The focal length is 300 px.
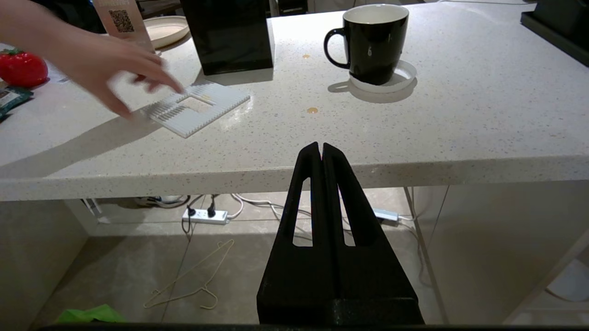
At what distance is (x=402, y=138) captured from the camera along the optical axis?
35.8 cm

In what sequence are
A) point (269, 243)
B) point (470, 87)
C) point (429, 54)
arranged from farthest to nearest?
point (269, 243) > point (429, 54) > point (470, 87)

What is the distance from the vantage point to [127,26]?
57.9 centimetres

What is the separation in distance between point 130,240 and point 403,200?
4.178ft

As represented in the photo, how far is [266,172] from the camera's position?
332mm

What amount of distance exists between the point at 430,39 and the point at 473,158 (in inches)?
12.58

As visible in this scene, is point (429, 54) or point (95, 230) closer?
point (429, 54)

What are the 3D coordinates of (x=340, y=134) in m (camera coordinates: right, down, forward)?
(0.057, -0.044, 0.375)

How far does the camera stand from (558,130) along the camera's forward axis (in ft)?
1.11

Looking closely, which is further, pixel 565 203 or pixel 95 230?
pixel 95 230

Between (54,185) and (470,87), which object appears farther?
(470,87)

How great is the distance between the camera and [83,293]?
1.23 metres

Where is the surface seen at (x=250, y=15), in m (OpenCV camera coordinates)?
(-0.072, -0.248, 0.478)

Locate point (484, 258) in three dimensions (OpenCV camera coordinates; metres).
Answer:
(0.432, 0.201, 0.680)

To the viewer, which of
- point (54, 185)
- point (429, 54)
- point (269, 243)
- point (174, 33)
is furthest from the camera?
point (269, 243)

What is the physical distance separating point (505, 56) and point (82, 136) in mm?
638

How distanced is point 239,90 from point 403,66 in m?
0.27

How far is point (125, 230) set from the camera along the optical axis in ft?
4.67

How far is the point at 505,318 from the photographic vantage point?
2.037ft

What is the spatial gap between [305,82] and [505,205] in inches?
17.81

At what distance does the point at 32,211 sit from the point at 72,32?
3.805 ft

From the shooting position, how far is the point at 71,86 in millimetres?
531

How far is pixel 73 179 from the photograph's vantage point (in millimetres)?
336
